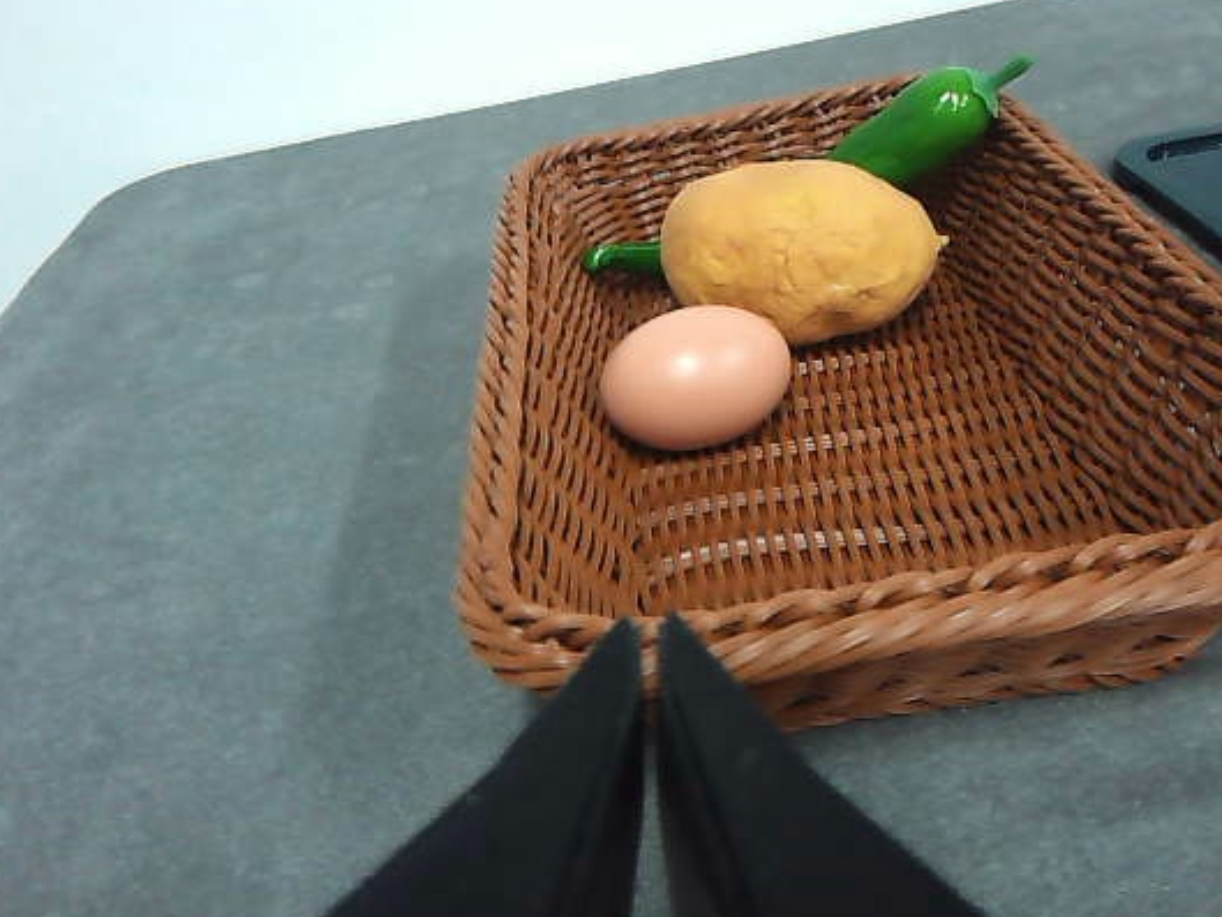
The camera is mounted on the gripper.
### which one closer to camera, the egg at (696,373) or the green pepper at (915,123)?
The egg

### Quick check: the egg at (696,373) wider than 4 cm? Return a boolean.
True

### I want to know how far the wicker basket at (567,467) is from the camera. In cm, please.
Approx. 28.3 cm

